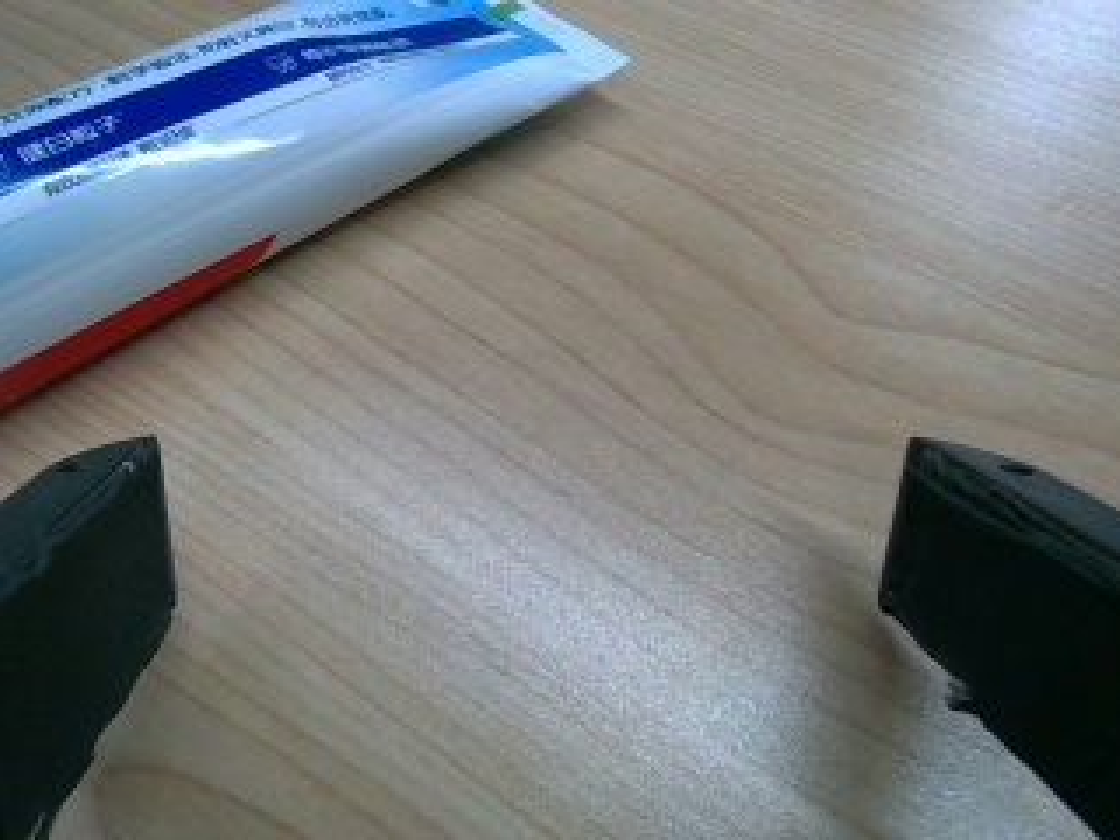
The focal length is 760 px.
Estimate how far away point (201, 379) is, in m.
0.127
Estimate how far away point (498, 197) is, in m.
0.143
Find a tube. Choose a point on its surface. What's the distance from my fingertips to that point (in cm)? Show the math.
Where the fingertips would meet: at (517, 463), depth: about 11.2 cm
Tube: at (68, 194), depth: about 10.9 cm
Forward = object depth - fingertip depth = 10.9 - 11.2 = -0.3 cm
Right of the fingertips: about -6.5 cm
Down from the fingertips: about -3.9 cm
Distance = sqrt(forward^2 + right^2 + down^2) = sqrt((-0.3)^2 + (-6.5)^2 + (-3.9)^2) = 7.6 cm
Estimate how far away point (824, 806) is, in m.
0.091
